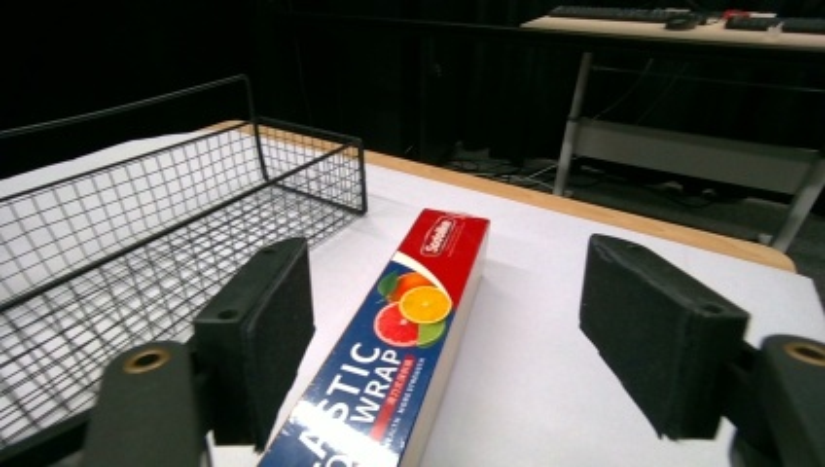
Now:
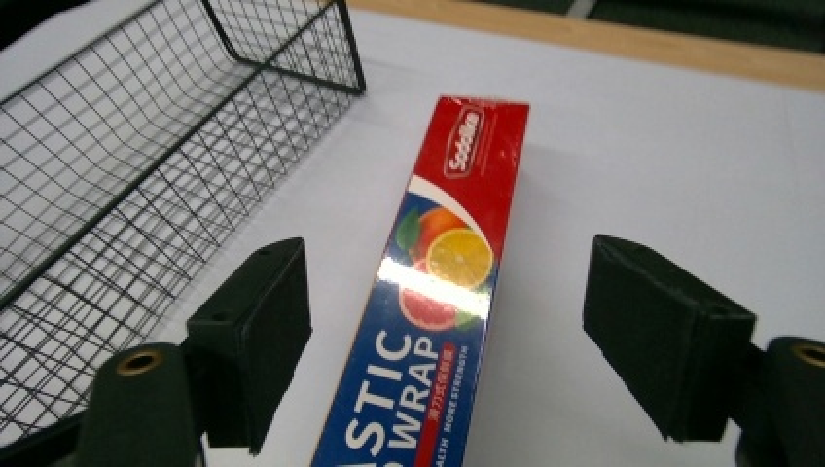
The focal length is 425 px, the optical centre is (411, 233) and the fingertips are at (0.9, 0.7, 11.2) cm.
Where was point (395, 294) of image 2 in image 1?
[372, 321]
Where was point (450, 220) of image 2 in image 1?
[421, 280]
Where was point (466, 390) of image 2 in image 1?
[420, 386]
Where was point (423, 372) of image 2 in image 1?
[386, 372]
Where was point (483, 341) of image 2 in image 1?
[439, 356]
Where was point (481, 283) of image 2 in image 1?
[440, 319]
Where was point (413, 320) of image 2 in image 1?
[383, 338]
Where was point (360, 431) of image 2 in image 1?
[329, 407]
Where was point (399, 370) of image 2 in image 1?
[367, 370]
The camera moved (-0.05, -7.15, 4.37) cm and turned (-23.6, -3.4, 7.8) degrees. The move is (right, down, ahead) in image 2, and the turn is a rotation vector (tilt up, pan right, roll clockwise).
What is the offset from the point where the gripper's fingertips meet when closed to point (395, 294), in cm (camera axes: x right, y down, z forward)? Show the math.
In image 1: (372, 321)
Lens distortion: small
With the camera's turn undone = (372, 321) rotated by (23.6, 3.4, -7.8) degrees = (398, 147)
Parallax in y = 147 - 294 = -147 px
Pixels from centre = 147 - 233 = -86 px
Depth = (focal length * move down - pixels from centre * move ahead) / parallax = (425 * (-7.15) - (-86) * 4.37) / (-147) = (-3038.75 - (-375.82)) / (-147) = -2662.93 / (-147) = 18.1 cm
Right of the camera = (x - centre x) * depth / focal length = (395 - 411) * 18.1 / 425 = -0.7 cm
Down from the camera = (y - centre y) * depth / focal length = (294 - 233) * 18.1 / 425 = 2.6 cm
Offset = (right, down, depth) - fingertips = (-0.7, 2.6, 18.1) - (0.9, 0.7, 11.2) = (-1.6, 1.9, 6.9) cm
If I closed now, would that point be between the fingertips? no
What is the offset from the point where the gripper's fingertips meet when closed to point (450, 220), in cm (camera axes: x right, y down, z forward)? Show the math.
In image 1: (421, 280)
Lens distortion: small
With the camera's turn undone = (421, 280) rotated by (23.6, 3.4, -7.8) degrees = (442, 97)
Parallax in y = 97 - 220 = -123 px
Pixels from centre = 97 - 233 = -136 px
Depth = (focal length * move down - pixels from centre * move ahead) / parallax = (425 * (-7.15) - (-136) * 4.37) / (-123) = (-3038.75 - (-594.32)) / (-123) = -2444.43 / (-123) = 19.9 cm
Right of the camera = (x - centre x) * depth / focal length = (450 - 411) * 19.9 / 425 = 1.8 cm
Down from the camera = (y - centre y) * depth / focal length = (220 - 233) * 19.9 / 425 = -0.6 cm
Offset = (right, down, depth) - fingertips = (1.8, -0.6, 19.9) - (0.9, 0.7, 11.2) = (0.9, -1.3, 8.7) cm
If I closed now, would that point be between the fingertips? no
